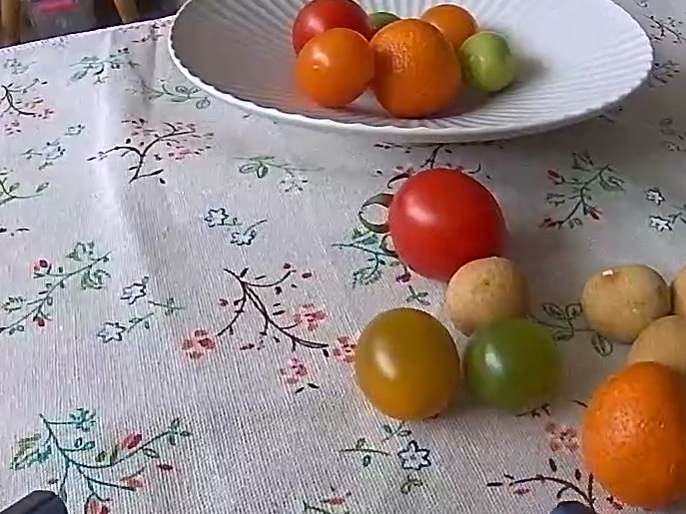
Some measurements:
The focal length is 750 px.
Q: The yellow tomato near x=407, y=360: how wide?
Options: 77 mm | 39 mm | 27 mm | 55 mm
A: 27 mm
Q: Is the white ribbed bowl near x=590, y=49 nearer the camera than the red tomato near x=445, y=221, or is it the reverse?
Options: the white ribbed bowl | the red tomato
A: the red tomato
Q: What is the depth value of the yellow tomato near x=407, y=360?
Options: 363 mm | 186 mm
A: 186 mm
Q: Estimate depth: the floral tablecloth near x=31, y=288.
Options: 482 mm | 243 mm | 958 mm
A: 243 mm
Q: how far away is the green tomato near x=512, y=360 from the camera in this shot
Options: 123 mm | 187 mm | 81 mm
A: 187 mm
